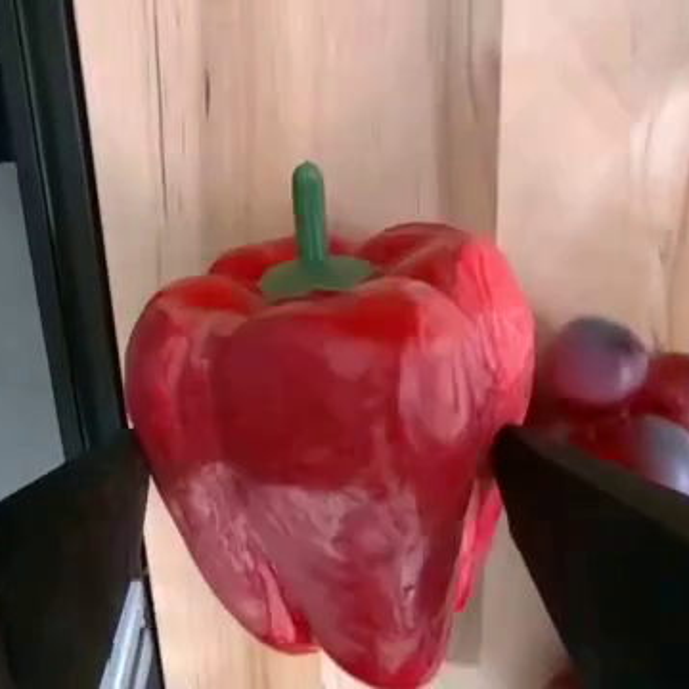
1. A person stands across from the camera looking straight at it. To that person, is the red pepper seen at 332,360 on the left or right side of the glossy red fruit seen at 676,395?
right
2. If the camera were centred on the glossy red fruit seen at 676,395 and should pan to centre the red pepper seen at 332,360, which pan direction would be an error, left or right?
right
